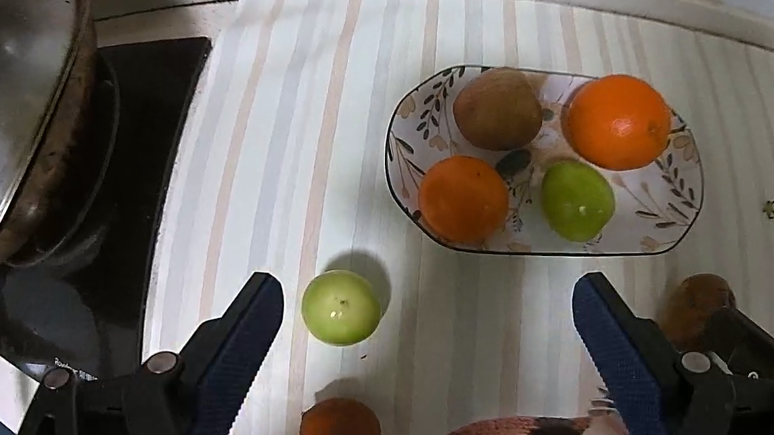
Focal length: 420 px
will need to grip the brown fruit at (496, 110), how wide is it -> 63 mm
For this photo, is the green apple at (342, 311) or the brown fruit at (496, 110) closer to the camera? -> the green apple
